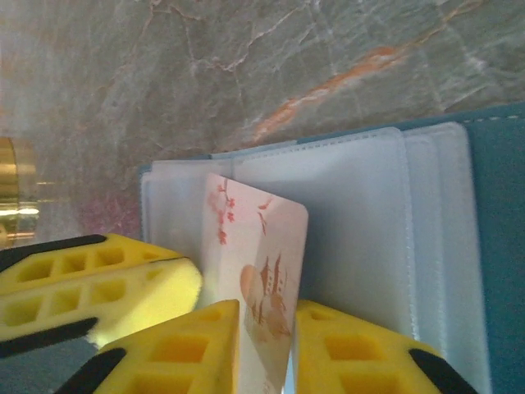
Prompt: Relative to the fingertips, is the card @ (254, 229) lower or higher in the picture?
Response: Higher.

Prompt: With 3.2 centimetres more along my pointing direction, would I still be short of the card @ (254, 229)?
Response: No.

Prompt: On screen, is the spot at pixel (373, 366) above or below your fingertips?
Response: Below.

